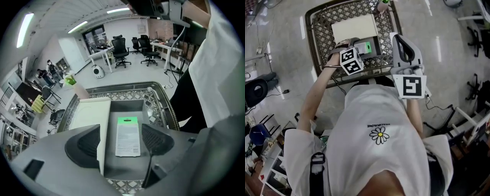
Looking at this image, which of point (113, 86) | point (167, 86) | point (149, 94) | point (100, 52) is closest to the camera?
point (149, 94)

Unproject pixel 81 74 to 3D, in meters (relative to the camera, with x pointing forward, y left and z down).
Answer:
(2.575, 2.125, -1.228)

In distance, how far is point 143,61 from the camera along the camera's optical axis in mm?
1997

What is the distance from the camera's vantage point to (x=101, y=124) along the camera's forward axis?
165 millimetres

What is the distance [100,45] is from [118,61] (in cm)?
120.0

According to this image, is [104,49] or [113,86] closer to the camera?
[113,86]

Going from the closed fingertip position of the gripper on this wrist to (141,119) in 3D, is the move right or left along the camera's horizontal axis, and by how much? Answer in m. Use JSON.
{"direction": "right", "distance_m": 0.074}

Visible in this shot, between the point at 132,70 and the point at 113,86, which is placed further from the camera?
the point at 132,70

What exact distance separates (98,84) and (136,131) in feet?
5.507

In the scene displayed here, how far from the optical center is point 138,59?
2442 mm

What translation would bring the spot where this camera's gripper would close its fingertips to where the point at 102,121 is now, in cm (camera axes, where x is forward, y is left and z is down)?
(5.9, 6.8, 2.5)

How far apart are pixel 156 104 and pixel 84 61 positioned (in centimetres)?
507.3

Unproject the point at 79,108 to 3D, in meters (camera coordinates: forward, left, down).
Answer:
(0.217, 0.184, 0.048)

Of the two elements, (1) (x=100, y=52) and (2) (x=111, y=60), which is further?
(2) (x=111, y=60)

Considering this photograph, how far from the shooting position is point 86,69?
2.825m

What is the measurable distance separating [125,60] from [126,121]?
298.2 centimetres

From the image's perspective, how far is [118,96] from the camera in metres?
0.337

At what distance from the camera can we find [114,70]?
6.569 ft

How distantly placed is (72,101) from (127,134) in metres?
0.447

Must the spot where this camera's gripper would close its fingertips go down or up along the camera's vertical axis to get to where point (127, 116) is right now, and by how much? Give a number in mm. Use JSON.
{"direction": "down", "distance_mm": 29}

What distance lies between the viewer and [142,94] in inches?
12.55

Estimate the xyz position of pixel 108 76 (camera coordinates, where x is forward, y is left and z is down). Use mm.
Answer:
(1771, 442, -647)

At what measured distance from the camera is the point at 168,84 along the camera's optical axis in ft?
3.881

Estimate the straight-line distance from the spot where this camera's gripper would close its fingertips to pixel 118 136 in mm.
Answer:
96

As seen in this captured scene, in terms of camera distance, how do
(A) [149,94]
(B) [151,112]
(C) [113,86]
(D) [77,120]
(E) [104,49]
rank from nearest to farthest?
(D) [77,120] → (B) [151,112] → (A) [149,94] → (C) [113,86] → (E) [104,49]

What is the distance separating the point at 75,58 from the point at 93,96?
4.182m

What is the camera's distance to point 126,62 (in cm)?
207.9
